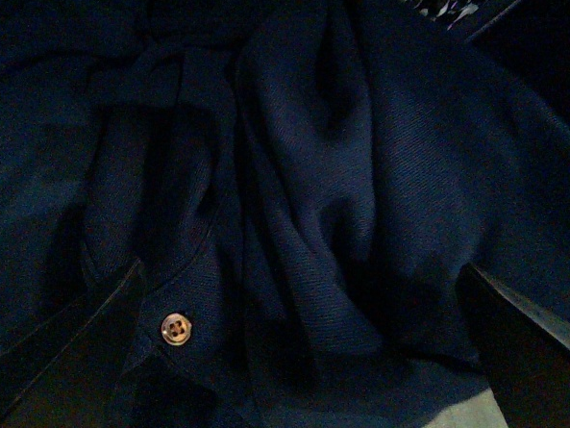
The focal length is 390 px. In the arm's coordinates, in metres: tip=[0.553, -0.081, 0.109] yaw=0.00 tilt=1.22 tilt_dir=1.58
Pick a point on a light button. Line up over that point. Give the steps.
Light button: pixel (177, 328)
Going straight down, the gripper lands at: (299, 283)
Error right in the image ≈ -0.036 m
Error up in the image ≈ -0.007 m
Image right, in the arm's axes = (cos(yaw), sin(yaw)) = (cos(0.00), sin(0.00)) = (1.000, 0.000)
Image up, in the arm's axes = (-sin(yaw), cos(yaw)) = (0.000, 1.000)
Move = error right × image right + error up × image up = -0.036 × (1.000, 0.000) + (-0.007) × (0.000, 1.000) = (-0.036, -0.007) m
Target = tip + move = (0.553, -0.081) + (-0.036, -0.007) = (0.517, -0.088) m
Length of the move = √((-0.036)² + (-0.007)²) = 0.037 m
Lined up before moving (within 0.02 m)? 0.037 ≥ 0.02, so no
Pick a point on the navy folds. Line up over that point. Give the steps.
Navy folds: pixel (339, 179)
Going straight down, the gripper lands at: (299, 283)
Error right in the image ≈ 0.012 m
Error up in the image ≈ 0.026 m
Image right, in the arm's axes = (cos(yaw), sin(yaw)) = (cos(0.00), sin(0.00)) = (1.000, 0.000)
Image up, in the arm's axes = (-sin(yaw), cos(yaw)) = (0.000, 1.000)
Move = error right × image right + error up × image up = 0.012 × (1.000, 0.000) + 0.026 × (0.000, 1.000) = (0.012, 0.026) m
Target = tip + move = (0.553, -0.081) + (0.012, 0.026) = (0.565, -0.055) m
Length of the move = √(0.012² + 0.026²) = 0.029 m
Lined up before moving (within 0.02 m)? 0.029 ≥ 0.02, so no
